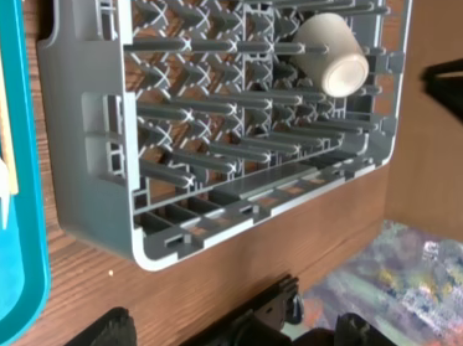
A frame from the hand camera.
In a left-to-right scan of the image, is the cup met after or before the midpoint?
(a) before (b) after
(b) after
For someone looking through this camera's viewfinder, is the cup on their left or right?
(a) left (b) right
(b) right
